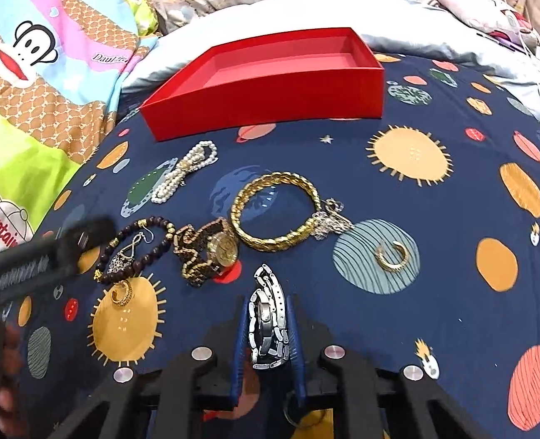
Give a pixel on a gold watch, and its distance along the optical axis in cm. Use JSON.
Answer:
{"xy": [208, 252], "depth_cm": 13.8}

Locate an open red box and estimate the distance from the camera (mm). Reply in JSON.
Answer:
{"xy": [266, 85], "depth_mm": 203}

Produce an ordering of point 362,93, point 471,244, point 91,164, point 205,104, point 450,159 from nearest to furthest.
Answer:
1. point 471,244
2. point 450,159
3. point 362,93
4. point 205,104
5. point 91,164

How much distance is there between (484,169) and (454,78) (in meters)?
0.224

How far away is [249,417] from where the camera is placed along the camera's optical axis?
3.69 inches

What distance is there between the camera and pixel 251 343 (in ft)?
0.339

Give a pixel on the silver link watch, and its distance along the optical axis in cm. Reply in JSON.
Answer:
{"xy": [268, 319], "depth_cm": 10.9}

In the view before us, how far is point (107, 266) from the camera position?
0.566 feet

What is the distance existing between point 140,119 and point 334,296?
385mm

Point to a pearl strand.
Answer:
(183,171)

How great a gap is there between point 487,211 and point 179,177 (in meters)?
0.238

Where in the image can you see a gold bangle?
(274, 210)

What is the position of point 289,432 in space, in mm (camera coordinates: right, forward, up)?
(9, 86, -95)

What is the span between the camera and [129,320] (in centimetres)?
13.8

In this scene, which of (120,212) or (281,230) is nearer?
(281,230)

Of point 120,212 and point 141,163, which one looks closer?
point 120,212

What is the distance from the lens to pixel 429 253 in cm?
12.5

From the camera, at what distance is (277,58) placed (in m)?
0.376

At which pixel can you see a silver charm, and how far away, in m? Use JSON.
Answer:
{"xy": [333, 221], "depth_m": 0.153}

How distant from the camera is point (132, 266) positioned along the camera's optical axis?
161 mm

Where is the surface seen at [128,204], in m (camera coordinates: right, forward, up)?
(-0.129, 0.212, 0.016)

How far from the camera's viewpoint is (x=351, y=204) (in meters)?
0.158

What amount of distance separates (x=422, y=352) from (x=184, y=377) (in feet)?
0.344
